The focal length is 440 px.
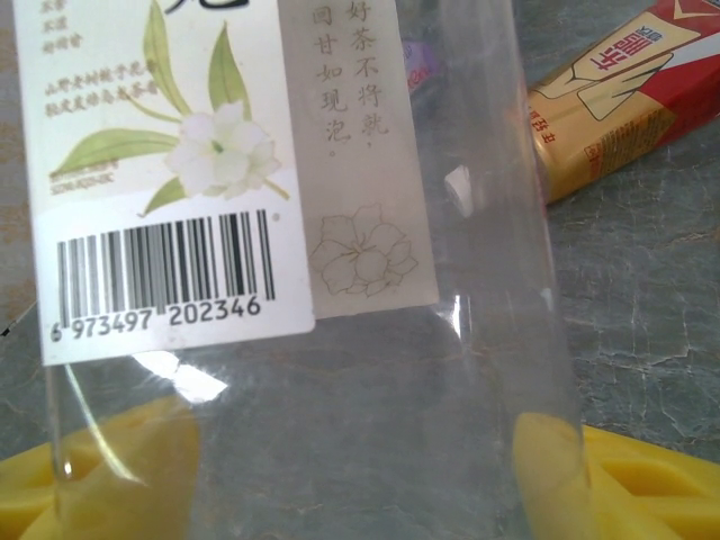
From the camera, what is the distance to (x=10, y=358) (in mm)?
430

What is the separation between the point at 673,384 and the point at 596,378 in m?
0.031

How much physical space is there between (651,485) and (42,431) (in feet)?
1.399

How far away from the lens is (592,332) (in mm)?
227

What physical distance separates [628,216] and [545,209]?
1.82 inches

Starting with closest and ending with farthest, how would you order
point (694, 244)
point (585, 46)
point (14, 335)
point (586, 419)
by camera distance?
point (586, 419) → point (694, 244) → point (585, 46) → point (14, 335)

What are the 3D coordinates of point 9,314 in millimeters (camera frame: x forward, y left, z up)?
(519, 423, -57)

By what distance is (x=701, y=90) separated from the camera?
0.234 metres

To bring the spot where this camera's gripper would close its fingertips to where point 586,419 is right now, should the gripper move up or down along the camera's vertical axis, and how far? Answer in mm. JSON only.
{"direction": "down", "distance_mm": 37}

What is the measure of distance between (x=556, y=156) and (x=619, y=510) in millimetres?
215

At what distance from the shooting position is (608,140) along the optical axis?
0.780 feet

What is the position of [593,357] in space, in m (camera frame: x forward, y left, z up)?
(0.220, -0.115, -0.046)

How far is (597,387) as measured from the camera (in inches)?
8.30

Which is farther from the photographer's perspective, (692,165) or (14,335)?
(14,335)

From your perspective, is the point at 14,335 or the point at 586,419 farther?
the point at 14,335

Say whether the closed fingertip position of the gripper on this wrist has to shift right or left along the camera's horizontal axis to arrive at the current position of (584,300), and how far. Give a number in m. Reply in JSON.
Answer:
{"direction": "right", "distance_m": 0.119}

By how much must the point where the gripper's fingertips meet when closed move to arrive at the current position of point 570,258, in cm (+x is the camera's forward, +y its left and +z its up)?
(16.1, -12.0, 4.0)

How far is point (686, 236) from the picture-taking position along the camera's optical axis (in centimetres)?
23.5

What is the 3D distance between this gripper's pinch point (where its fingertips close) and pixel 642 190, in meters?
0.249

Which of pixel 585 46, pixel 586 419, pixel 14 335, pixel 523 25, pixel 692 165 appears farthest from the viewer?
pixel 14 335

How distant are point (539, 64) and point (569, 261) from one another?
0.199 meters

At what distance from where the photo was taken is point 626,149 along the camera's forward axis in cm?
24.7

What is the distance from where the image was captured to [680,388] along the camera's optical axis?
0.198 metres

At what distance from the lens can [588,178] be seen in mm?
256

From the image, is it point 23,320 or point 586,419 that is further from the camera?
point 23,320

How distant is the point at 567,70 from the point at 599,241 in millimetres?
100

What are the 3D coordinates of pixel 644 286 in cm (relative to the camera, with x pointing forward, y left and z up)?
(22.9, -14.7, -1.1)
